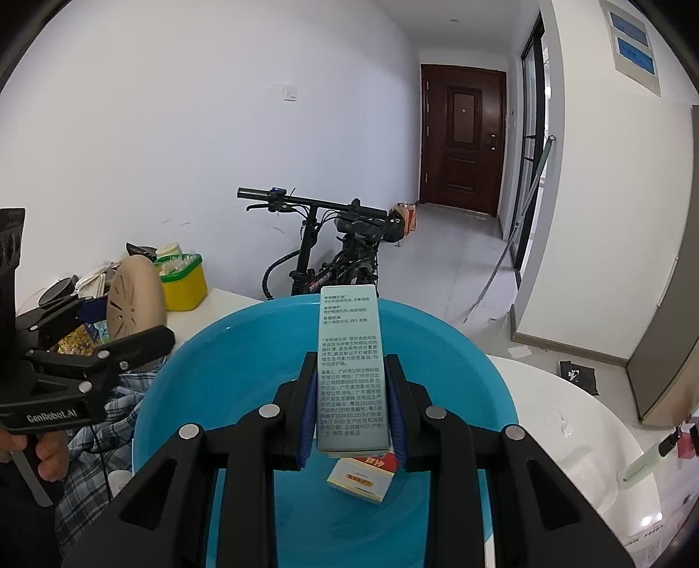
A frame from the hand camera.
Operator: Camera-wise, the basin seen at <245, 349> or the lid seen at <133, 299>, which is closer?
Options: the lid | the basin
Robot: the lid
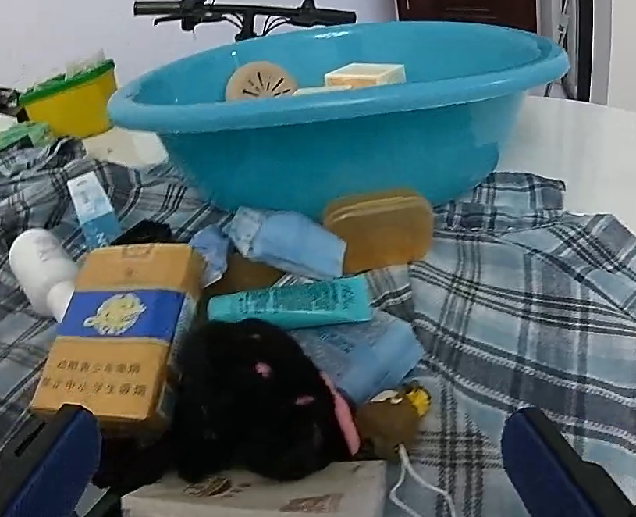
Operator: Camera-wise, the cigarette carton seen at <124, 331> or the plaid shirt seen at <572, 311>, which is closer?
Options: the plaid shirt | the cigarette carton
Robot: the cigarette carton
